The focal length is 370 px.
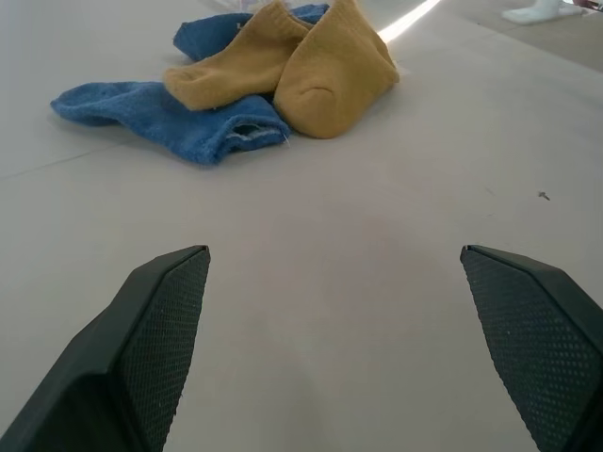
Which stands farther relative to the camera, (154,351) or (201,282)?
(201,282)

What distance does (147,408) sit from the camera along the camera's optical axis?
6.4 centimetres

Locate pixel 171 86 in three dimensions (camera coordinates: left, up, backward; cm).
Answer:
(9.0, 9.9, -25.9)

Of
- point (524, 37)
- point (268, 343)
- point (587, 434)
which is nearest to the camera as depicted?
point (587, 434)

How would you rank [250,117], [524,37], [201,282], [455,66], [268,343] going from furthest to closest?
[524,37], [455,66], [250,117], [268,343], [201,282]

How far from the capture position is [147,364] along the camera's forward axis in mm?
64

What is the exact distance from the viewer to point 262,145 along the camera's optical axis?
261 mm

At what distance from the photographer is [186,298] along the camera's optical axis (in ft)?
0.275

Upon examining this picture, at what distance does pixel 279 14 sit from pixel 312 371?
0.279m

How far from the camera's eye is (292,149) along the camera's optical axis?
26.5 cm

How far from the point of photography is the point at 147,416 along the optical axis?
64 millimetres

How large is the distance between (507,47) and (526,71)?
0.240ft

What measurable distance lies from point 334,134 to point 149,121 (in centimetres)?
13.0

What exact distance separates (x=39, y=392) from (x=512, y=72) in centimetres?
48.0

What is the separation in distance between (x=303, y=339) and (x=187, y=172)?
5.41 inches

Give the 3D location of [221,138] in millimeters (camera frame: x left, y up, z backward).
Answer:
(51, 58, -242)

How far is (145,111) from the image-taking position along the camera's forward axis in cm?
24.6

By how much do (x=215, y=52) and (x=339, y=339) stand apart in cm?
29.0

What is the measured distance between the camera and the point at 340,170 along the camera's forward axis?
9.93 inches

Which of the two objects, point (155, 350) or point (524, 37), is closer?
point (155, 350)

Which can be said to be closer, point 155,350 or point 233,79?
point 155,350

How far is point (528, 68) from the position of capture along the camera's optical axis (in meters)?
0.414

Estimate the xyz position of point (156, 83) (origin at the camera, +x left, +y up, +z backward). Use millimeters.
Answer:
(103, 104, -265)
